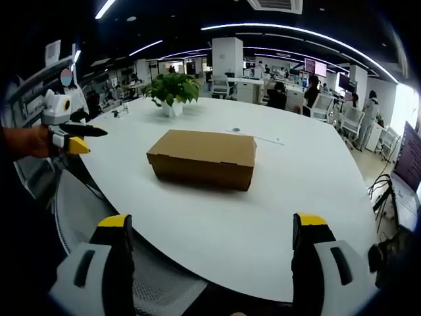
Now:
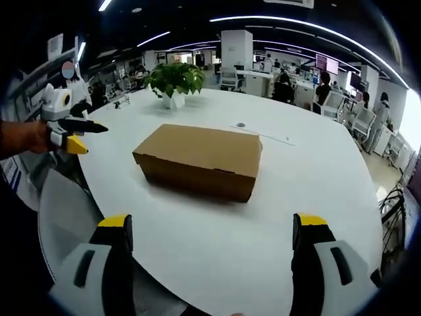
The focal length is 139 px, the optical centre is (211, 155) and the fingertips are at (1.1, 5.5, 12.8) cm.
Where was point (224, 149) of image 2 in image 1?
[226, 148]
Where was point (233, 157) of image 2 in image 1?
[234, 153]
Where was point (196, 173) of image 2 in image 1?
[203, 167]
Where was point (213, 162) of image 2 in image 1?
[217, 158]
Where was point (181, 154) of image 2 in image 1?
[190, 152]
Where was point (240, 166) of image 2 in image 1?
[240, 159]
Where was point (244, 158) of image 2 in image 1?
[242, 153]
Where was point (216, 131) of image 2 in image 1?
[217, 134]
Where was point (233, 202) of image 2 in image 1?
[235, 190]
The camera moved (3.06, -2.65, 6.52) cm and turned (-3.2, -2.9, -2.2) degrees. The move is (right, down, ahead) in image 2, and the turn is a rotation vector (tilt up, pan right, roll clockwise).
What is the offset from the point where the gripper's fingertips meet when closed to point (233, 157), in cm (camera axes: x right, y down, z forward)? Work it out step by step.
Match in image 1: (234, 153)
Lens distortion: small
With the camera's turn undone = (234, 153) rotated by (3.2, 2.9, 2.2) degrees = (242, 146)
Shift in y = 146 − 157 = -11 px
Pixels from centre = 146 − 155 = -9 px
Depth = (focal length × move down − pixels from centre × move ahead) / shift = (139 × (-2.65) − (-9) × 6.52) / (-11) = (-368.35 − (-58.68)) / (-11) = -309.67 / (-11) = 28.2 cm
Right of the camera ≈ 4.7 cm
Down from the camera ≈ 0.4 cm
From the fingertips = (right, down, depth) − fingertips = (4.7, 0.4, 28.2) − (1.1, 5.5, 12.8) = (3.6, -5.1, 15.4) cm
Would closing now pinch that exact spot? no
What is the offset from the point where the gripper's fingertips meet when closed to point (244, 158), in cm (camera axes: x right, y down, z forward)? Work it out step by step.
Match in image 1: (242, 153)
Lens distortion: too large to triangulate
Depth by eye ≈ 28.3 cm
Right of the camera ≈ 6.9 cm
Down from the camera ≈ 0.5 cm
From the fingertips = (right, down, depth) − fingertips = (6.9, 0.5, 28.3) − (1.1, 5.5, 12.8) = (5.8, -5.0, 15.5) cm
Would closing now pinch that exact spot? no
